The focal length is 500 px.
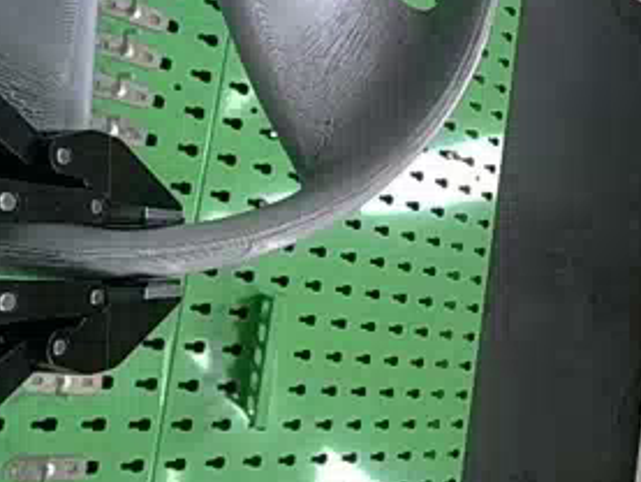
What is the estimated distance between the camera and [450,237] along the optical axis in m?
0.820

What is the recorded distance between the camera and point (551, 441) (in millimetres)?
997

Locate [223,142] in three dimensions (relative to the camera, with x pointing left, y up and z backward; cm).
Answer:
(12.5, 12.9, -68.3)

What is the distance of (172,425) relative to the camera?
25.68 inches

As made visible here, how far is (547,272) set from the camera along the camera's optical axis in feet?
3.261

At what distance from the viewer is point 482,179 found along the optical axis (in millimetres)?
849

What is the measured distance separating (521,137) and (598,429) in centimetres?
68.1

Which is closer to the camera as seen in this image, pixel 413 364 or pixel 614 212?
pixel 413 364

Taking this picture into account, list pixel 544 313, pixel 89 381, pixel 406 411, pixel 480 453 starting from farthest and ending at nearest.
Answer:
pixel 544 313
pixel 480 453
pixel 406 411
pixel 89 381

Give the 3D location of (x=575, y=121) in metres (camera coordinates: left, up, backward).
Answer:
(-0.550, 0.259, -1.026)

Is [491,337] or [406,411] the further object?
[491,337]

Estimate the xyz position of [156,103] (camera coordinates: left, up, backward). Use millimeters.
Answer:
(205, 174, -666)

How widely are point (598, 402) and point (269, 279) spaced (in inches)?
33.05

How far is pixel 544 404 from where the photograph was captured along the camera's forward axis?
990 mm

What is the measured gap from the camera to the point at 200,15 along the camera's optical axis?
0.676m

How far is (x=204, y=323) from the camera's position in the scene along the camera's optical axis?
0.668 meters

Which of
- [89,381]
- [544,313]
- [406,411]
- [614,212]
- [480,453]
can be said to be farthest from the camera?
[614,212]

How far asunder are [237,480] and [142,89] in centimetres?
51.9

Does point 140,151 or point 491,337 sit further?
point 491,337

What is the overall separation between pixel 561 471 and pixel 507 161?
0.675 meters

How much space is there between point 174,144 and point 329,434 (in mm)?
454

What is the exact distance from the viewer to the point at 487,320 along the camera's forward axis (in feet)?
3.063

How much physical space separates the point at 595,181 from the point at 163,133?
0.899 metres
